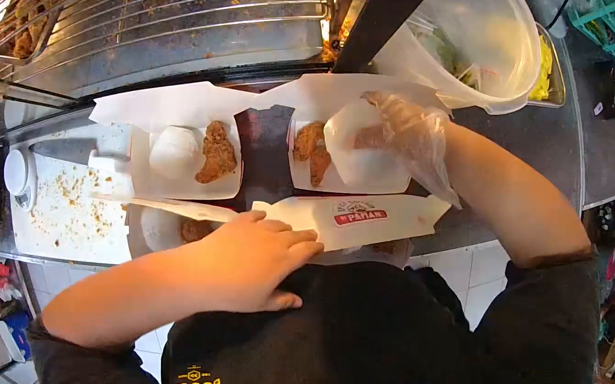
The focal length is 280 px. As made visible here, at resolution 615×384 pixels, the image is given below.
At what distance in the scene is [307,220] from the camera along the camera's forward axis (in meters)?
0.350

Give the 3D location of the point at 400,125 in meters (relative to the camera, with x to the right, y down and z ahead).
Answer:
(0.089, -0.062, 0.252)

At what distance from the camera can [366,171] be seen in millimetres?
301

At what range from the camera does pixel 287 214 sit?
36.1cm

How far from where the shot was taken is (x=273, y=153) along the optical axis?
464mm

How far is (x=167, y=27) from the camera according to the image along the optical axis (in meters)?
0.315

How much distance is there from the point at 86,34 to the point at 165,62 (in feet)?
0.603

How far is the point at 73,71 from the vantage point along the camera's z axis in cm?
30.3

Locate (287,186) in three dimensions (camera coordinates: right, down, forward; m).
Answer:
(-0.033, -0.008, 0.460)

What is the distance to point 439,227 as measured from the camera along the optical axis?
17.46 inches

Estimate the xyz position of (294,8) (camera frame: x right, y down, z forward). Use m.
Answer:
(-0.012, -0.247, 0.323)

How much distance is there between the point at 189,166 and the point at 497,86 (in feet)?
1.686

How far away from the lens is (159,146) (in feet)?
1.343

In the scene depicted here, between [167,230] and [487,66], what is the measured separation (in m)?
0.674

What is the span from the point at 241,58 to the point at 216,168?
0.570 ft

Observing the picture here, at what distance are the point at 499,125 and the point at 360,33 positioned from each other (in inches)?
15.12

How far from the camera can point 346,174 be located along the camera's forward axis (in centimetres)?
31.9

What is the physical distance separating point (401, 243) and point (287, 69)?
312mm
